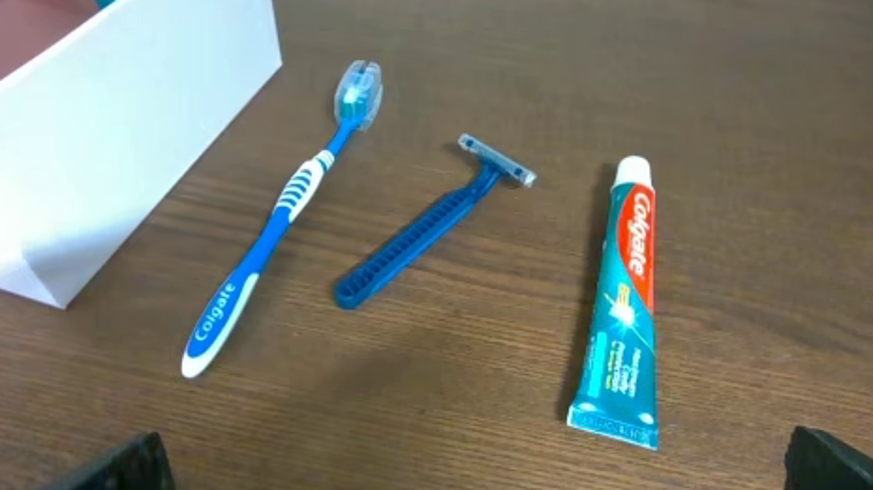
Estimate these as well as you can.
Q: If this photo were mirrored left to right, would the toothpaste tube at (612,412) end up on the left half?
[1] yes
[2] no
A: 1
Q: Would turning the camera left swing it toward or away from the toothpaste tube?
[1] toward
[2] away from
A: 2
